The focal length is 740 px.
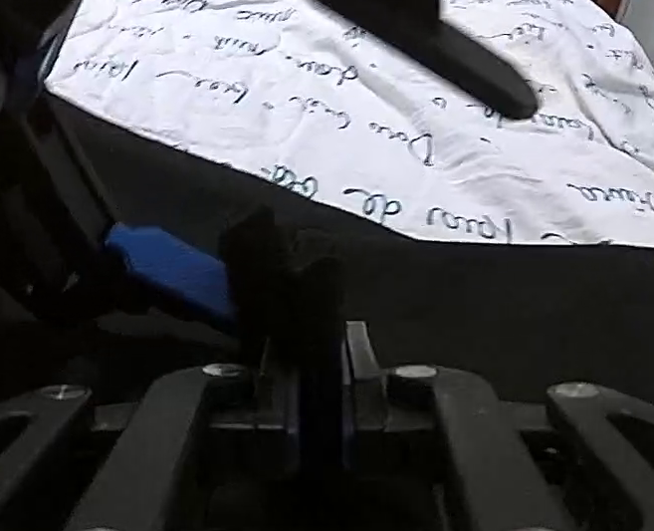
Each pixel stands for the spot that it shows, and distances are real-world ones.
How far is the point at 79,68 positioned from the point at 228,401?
297mm

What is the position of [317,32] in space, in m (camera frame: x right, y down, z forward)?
(-0.006, -0.141, 0.433)

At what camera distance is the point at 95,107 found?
1.042 ft

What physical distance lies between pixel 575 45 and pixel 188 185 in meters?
0.325

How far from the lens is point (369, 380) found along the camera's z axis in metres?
0.109

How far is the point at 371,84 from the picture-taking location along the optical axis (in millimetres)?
376

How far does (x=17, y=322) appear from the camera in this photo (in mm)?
191

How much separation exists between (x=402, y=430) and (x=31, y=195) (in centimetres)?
10.2

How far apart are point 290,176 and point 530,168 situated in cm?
10.8

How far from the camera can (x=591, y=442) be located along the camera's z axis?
0.258 ft

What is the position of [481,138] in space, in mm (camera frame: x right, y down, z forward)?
(72, -59, 339)

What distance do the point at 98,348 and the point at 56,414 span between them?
10.8 cm

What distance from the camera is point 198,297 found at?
0.583ft

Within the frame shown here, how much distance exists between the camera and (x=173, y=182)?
0.261 m

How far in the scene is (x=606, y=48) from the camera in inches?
19.19

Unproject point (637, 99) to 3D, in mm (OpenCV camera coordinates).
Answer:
(192, -99, 420)

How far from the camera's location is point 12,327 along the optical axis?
0.189 metres

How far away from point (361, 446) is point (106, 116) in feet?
0.834
